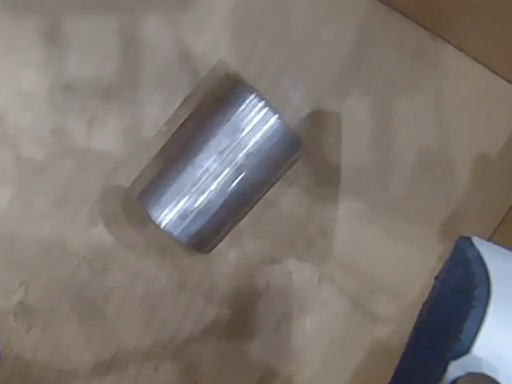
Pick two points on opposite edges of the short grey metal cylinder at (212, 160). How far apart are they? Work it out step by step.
Physical size ~ 6.0 cm
Edge pixels: (152, 225), (268, 102)
Apparent size = sqrt((268 - 152)**2 + (225 - 102)**2) = 169 px
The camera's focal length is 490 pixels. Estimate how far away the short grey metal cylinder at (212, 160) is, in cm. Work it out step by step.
Depth = focal length * physical size / apparent size = 490 * 6.0 / 169 = 17.4 cm
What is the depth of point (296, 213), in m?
0.209
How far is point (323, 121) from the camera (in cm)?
19.7
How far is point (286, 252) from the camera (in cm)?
21.5
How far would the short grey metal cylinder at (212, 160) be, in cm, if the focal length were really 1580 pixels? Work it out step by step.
Depth = focal length * physical size / apparent size = 1580 * 6.0 / 169 = 56.1 cm
